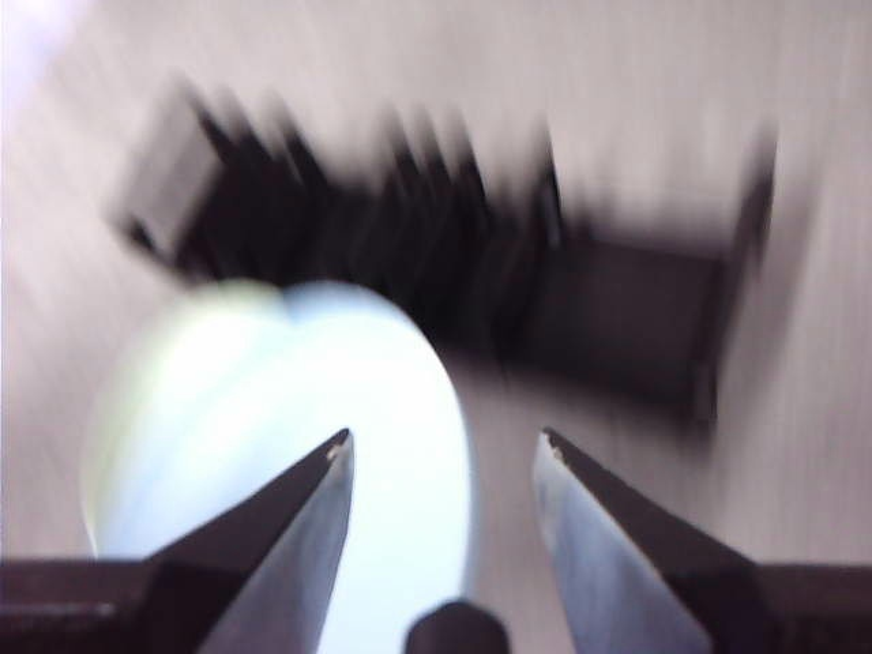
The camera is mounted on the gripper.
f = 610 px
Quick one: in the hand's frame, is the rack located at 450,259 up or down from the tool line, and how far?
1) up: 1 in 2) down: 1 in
2
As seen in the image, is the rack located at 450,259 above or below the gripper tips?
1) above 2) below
1
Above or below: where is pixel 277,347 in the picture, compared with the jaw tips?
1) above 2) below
1
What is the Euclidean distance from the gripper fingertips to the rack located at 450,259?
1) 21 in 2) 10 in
2
